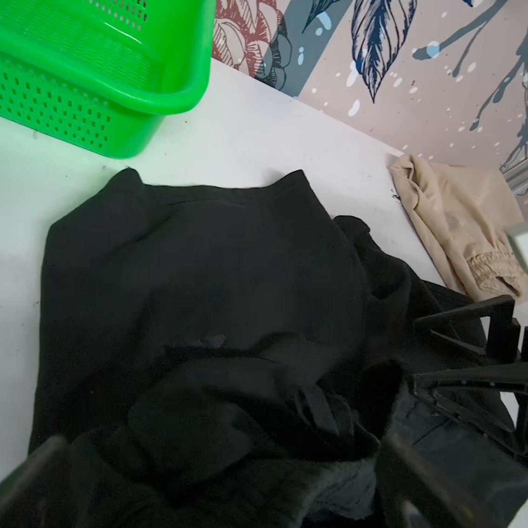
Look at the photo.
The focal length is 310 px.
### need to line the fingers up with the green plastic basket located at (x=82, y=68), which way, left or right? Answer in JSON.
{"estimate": "left"}

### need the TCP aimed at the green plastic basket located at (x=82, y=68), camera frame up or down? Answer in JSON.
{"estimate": "up"}

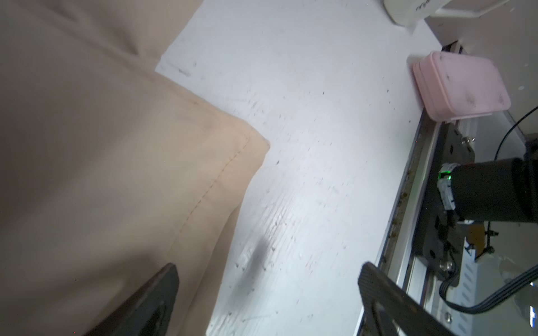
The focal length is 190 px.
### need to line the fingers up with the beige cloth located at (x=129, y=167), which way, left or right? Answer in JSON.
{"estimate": "left"}

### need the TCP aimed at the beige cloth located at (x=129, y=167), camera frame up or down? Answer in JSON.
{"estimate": "up"}

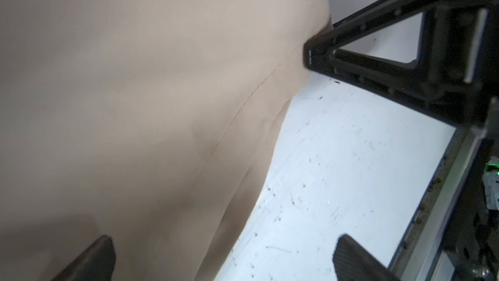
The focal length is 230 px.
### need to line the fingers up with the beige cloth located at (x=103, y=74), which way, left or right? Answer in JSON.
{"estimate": "left"}

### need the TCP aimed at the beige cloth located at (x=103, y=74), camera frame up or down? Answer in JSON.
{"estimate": "up"}

